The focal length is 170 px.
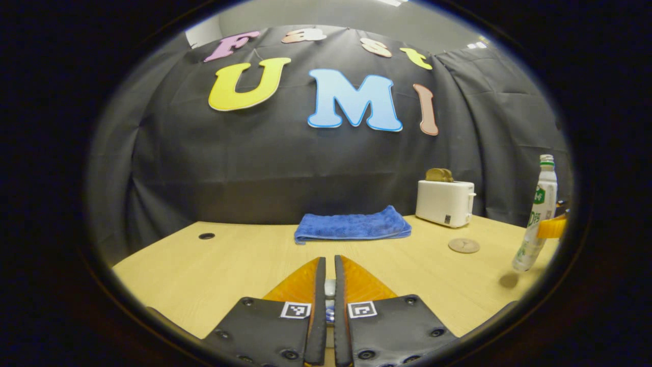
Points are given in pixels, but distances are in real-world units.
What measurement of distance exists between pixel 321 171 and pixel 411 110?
0.54 m

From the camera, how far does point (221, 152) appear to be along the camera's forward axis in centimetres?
49.7

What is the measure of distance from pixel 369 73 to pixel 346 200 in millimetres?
665

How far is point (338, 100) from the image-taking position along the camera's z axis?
0.55 meters

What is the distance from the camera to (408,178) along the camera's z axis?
619mm

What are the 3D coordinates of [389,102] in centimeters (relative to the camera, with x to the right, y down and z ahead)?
(27.1, -41.8, 57.6)

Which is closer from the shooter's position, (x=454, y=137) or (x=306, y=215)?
(x=306, y=215)

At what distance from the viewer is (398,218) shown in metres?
0.51

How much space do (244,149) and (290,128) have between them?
0.18 meters

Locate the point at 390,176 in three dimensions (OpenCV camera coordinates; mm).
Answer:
(253, -51, 608)

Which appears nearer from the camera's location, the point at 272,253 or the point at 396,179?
the point at 272,253

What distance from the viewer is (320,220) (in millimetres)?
539

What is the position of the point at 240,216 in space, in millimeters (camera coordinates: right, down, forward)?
(-323, 121, 544)

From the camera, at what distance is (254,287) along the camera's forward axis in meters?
0.22

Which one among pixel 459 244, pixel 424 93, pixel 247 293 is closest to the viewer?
pixel 247 293

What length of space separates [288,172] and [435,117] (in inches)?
30.85

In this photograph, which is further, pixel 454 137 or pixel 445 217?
pixel 454 137

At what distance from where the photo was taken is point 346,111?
0.55 m

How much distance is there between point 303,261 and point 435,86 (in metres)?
1.16

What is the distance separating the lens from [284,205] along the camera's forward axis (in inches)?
22.05

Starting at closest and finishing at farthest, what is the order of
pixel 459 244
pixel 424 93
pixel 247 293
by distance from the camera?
pixel 247 293, pixel 459 244, pixel 424 93

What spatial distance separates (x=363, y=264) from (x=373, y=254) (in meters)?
0.05

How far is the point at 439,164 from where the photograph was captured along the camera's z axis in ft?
2.11
